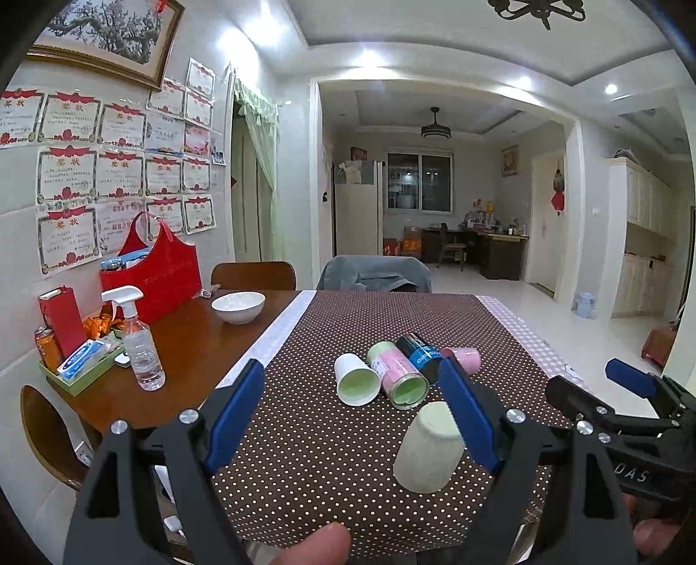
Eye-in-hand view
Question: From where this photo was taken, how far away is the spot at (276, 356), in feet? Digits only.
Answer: 1.8

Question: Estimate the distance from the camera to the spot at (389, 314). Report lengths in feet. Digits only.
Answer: 2.5

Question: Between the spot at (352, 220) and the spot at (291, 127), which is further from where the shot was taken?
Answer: spot at (352, 220)

